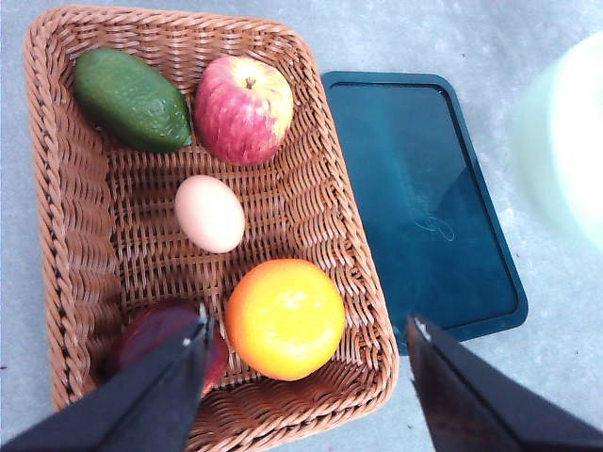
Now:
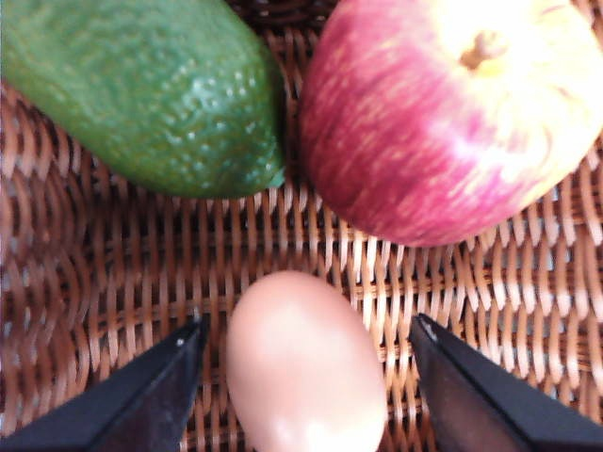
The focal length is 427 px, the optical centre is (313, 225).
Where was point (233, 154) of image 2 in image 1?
[171, 123]
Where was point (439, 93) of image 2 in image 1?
[234, 90]
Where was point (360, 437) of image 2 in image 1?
[231, 219]
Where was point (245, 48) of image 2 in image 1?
[173, 87]
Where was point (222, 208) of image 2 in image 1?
[165, 165]
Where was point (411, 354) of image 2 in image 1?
[261, 226]
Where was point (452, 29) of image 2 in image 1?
[237, 75]
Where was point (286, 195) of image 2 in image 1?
[194, 159]
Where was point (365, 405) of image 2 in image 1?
[232, 209]
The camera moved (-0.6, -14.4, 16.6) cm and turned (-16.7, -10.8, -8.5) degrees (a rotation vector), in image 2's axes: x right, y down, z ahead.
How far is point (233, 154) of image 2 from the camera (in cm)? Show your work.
Match in image 1: (171, 123)
Lens distortion: small
With the camera's turn undone = (171, 123) rotated by (16.7, 10.8, 8.5) degrees = (272, -31)
Parallax in y = -31 - 154 = -185 px
Pixels from centre = -31 - 225 = -256 px
Depth = (focal length * move down - pixels from centre * move ahead) / parallax = (427 * (-14.4) - (-256) * 16.6) / (-185) = (-6148.8 - (-4249.6)) / (-185) = -1899.2 / (-185) = 10.3 cm
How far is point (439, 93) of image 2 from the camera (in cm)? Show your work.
Match in image 1: (234, 90)
Lens distortion: small
With the camera's turn undone = (234, 90) rotated by (16.7, 10.8, 8.5) degrees = (344, -68)
Parallax in y = -68 - 93 = -161 px
Pixels from centre = -68 - 225 = -293 px
Depth = (focal length * move down - pixels from centre * move ahead) / parallax = (427 * (-14.4) - (-293) * 16.6) / (-161) = (-6148.8 - (-4863.8)) / (-161) = -1285 / (-161) = 8.0 cm
